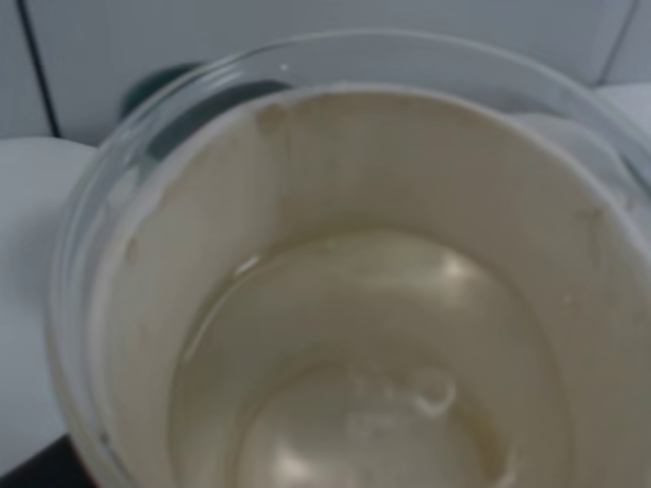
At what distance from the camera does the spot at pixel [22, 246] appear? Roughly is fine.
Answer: 10 in
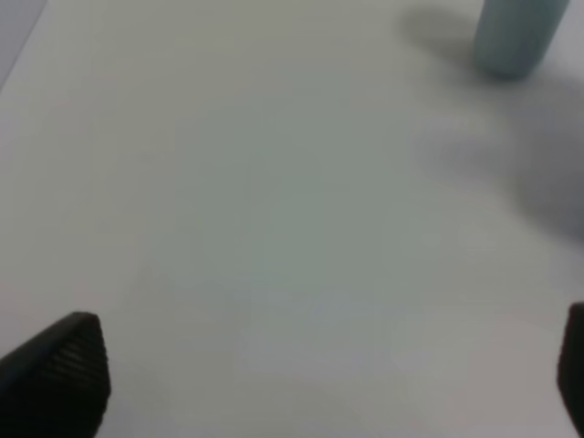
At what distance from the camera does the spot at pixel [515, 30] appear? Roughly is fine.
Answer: 16 in
